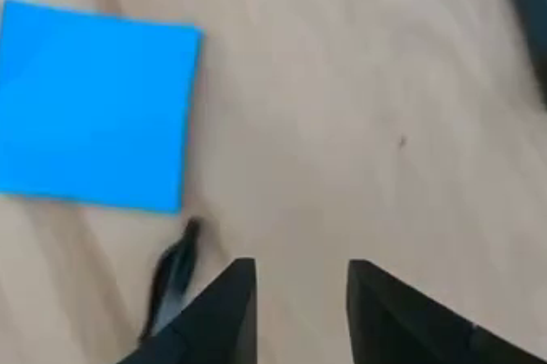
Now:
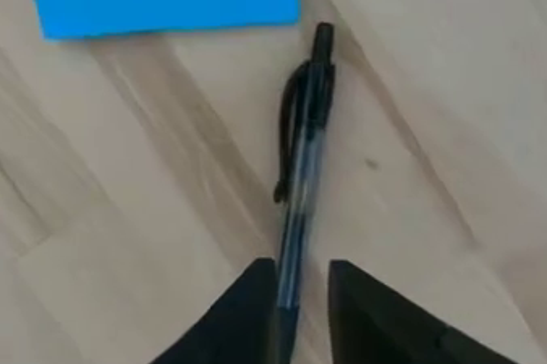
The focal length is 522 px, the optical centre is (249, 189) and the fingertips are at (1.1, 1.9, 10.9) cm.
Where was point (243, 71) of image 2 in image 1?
[133, 238]
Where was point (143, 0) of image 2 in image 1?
[69, 178]
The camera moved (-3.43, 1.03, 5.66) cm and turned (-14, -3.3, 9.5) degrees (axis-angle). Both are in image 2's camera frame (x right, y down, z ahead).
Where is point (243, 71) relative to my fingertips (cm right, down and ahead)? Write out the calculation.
Same point in image 1: (133, 238)
Lens distortion: small
Without the rotation = (133, 238) rotated by (14, 3.3, -9.5) degrees = (163, 126)
Disparity in x = 163 − 243 = -80 px
Pixels from centre = 163 − 249 = -86 px
Depth = (focal length × move right − pixels from centre × move ahead) ÷ disparity = (522 × (-3.43) − (-86) × 5.66) ÷ (-80) = (-1790.46 − (-486.76)) ÷ (-80) = -1303.7 ÷ (-80) = 16.3 cm
Right of the camera = (x − centre x) × depth ÷ focal length = (243 − 249) × 16.3 ÷ 522 = -0.2 cm
Down from the camera = (y − centre y) × depth ÷ focal length = (71 − 189) × 16.3 ÷ 522 = -3.7 cm
Offset = (right, down, depth) − fingertips = (-0.2, -3.7, 16.3) − (1.1, 1.9, 10.9) = (-1.3, -5.6, 5.4) cm
If I closed now, would that point be between the fingertips? no
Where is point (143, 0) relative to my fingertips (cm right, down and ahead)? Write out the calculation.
Same point in image 1: (69, 178)
Lens distortion: small
Without the rotation = (69, 178) rotated by (14, 3.3, -9.5) degrees = (87, 77)
Disparity in y = 77 − 0 = 77 px
Pixels from centre = 77 − 189 = -112 px
Depth = (focal length × move down − pixels from centre × move ahead) ÷ disparity = (522 × 1.03 − (-112) × 5.66) ÷ 77 = (537.66 − (-633.92)) ÷ 77 = 1171.58 ÷ 77 = 15.2 cm
Right of the camera = (x − centre x) × depth ÷ focal length = (143 − 249) × 15.2 ÷ 522 = -3.1 cm
Down from the camera = (y − centre y) × depth ÷ focal length = (0 − 189) × 15.2 ÷ 522 = -5.5 cm
Offset = (right, down, depth) − fingertips = (-3.1, -5.5, 15.2) − (1.1, 1.9, 10.9) = (-4.2, -7.4, 4.3) cm
If I closed now, would that point be between the fingertips? no
